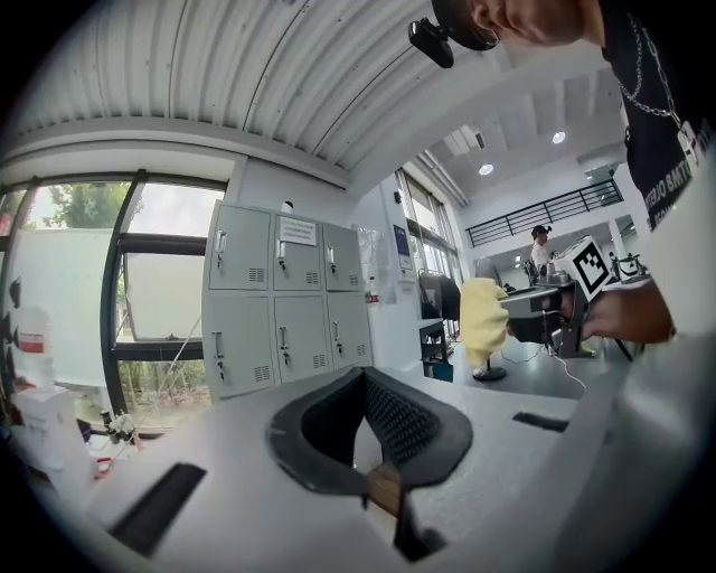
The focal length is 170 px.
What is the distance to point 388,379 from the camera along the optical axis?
0.092 m

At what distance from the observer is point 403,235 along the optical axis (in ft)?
8.270

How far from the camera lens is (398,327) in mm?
1226

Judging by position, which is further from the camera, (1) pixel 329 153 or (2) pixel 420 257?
(2) pixel 420 257

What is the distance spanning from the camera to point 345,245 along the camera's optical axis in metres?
1.129

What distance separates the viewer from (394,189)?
270.1 centimetres

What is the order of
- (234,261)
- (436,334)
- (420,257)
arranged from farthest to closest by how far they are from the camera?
1. (420,257)
2. (436,334)
3. (234,261)

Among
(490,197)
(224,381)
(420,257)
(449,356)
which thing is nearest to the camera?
(224,381)

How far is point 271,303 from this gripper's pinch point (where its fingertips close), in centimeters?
77.5

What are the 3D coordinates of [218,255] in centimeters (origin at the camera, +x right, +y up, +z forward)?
(-63.5, 13.3, 63.4)

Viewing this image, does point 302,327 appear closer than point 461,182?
Yes

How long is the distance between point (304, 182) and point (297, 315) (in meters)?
1.439

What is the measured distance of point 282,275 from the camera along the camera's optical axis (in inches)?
32.29

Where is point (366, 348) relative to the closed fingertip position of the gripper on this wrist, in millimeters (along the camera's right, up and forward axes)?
(41, -362, 954)

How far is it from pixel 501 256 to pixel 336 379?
7.181 meters

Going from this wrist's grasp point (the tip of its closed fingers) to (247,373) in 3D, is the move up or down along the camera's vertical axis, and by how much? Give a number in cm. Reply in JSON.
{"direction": "down", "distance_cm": 33.3}

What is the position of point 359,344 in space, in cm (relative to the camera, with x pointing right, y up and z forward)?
(0.5, -37.6, 104.0)

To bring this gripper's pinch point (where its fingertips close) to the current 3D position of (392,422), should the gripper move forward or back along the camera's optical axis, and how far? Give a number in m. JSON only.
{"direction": "back", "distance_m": 0.037}

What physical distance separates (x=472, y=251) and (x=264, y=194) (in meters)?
6.689

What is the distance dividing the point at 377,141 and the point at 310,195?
0.926 m

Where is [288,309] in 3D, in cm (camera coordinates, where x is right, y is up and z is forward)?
(-35.3, -12.2, 80.4)

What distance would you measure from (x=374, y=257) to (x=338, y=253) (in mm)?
410

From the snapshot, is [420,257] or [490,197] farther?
[490,197]

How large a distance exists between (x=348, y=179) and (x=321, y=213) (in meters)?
0.617

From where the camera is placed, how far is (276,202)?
133.2 cm

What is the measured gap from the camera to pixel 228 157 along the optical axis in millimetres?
1059

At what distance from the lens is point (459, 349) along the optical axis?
2.839 meters
